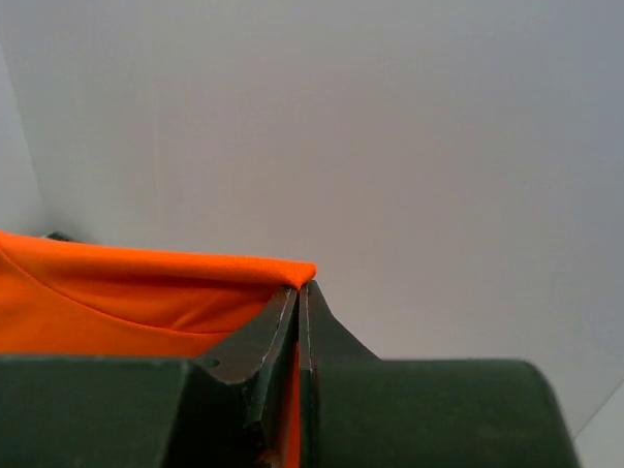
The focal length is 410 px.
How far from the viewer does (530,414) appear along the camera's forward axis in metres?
0.030

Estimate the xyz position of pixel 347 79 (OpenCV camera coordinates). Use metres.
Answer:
(0.047, -0.205, 0.540)

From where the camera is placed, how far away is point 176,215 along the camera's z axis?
2.631 feet

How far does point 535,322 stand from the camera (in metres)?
0.554

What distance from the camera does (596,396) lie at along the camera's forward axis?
0.555 metres

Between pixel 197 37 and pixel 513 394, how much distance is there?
69.0 cm

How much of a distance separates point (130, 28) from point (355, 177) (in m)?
0.446

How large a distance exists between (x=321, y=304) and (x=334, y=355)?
1.46 inches

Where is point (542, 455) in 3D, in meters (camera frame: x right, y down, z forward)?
(0.016, 0.016, 0.028)

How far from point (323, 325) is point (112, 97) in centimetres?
79.8

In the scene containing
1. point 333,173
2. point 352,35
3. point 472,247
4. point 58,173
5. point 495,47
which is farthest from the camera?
point 58,173

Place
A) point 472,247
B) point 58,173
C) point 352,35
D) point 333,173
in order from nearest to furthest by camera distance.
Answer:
point 352,35
point 472,247
point 333,173
point 58,173

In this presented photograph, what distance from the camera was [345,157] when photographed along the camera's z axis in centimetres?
58.8

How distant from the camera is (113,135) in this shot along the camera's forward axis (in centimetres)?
79.2

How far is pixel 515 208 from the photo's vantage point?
19.99 inches

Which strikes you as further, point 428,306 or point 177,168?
point 177,168

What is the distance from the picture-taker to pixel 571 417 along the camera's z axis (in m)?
0.587

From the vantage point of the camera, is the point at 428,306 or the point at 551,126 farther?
the point at 428,306

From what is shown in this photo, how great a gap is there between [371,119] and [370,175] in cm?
7.8

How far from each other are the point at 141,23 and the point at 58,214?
0.571 meters

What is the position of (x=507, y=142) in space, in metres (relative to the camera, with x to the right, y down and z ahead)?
(0.235, -0.110, 0.482)

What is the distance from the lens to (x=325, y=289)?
0.702m

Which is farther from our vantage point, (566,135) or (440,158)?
(440,158)
